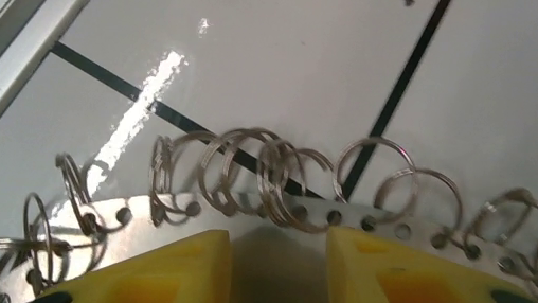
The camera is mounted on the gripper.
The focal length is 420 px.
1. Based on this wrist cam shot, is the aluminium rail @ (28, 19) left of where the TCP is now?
yes
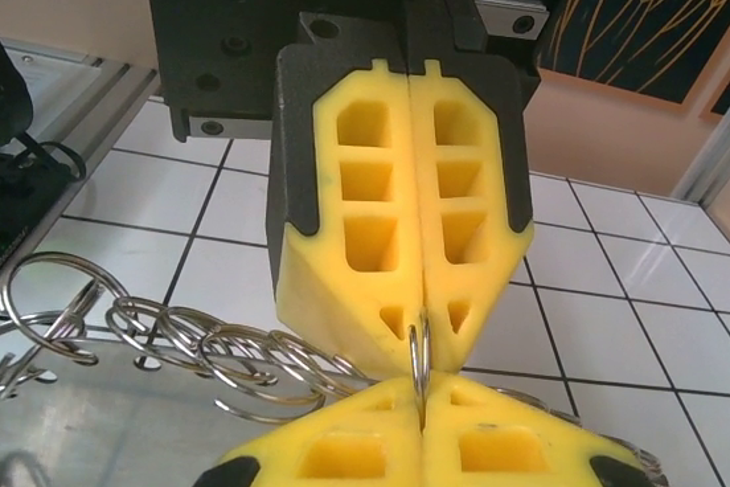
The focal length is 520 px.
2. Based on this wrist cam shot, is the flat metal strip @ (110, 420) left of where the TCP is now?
yes
